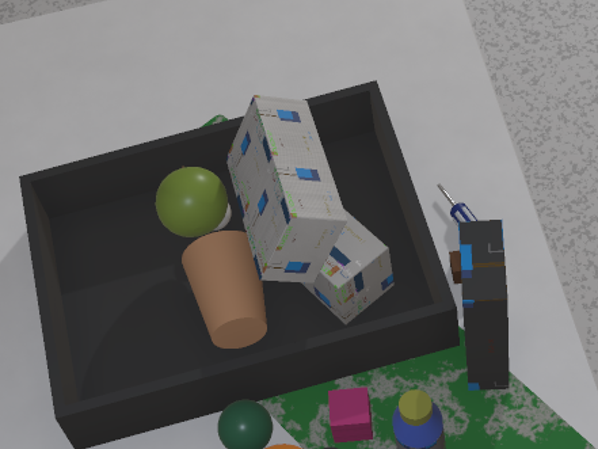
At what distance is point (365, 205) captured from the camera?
1.52m

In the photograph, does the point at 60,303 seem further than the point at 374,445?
Yes

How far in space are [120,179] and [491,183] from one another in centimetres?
40.6

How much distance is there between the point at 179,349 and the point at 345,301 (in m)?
0.18

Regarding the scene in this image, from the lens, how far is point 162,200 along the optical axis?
4.727 feet

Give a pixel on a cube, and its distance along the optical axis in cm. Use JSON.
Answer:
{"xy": [350, 414], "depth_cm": 134.6}

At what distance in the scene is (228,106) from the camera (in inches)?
64.09

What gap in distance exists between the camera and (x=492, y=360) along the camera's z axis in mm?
1332

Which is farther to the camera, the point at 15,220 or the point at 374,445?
the point at 15,220

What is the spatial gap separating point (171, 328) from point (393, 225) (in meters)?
0.26

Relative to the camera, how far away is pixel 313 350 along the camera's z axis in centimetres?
135.5

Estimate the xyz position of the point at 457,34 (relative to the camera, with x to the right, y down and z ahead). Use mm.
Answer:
(186, -223, 1643)

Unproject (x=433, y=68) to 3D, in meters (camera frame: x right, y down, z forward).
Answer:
(0.155, -0.180, 1.619)

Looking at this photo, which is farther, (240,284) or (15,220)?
(15,220)

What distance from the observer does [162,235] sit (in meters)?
1.53

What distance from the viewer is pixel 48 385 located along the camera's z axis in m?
1.45

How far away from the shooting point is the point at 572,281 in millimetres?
2521

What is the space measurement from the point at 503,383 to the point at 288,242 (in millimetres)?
253
